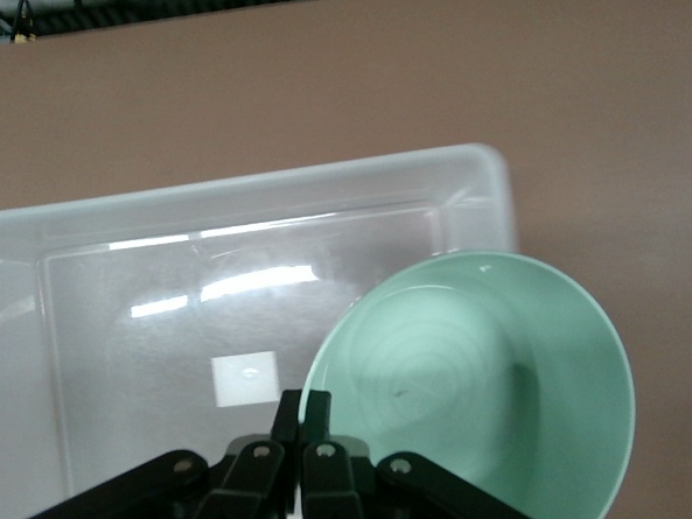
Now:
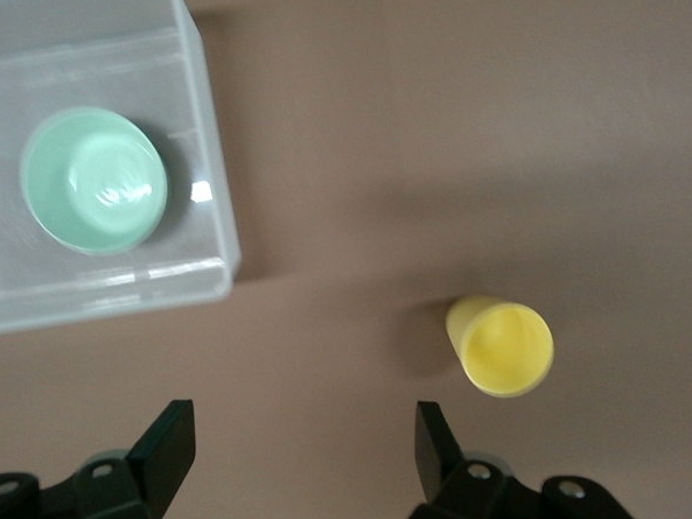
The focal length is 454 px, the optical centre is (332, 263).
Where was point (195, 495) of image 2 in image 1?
out of view
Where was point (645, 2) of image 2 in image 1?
out of view
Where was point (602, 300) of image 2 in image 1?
out of view
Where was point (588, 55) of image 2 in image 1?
out of view
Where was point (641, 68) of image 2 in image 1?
out of view
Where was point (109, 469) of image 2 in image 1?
on the gripper
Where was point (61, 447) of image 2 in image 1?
out of view
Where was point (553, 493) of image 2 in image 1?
on the gripper
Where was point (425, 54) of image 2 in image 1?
out of view
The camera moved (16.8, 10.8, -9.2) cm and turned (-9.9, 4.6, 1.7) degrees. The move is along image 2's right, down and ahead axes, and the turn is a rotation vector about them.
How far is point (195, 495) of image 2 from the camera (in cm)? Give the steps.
Same point in image 1: out of view, so can't triangulate
Estimated depth ≈ 46.8 cm
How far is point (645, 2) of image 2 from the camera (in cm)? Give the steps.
Same point in image 1: out of view, so can't triangulate
Estimated depth ≈ 40.5 cm
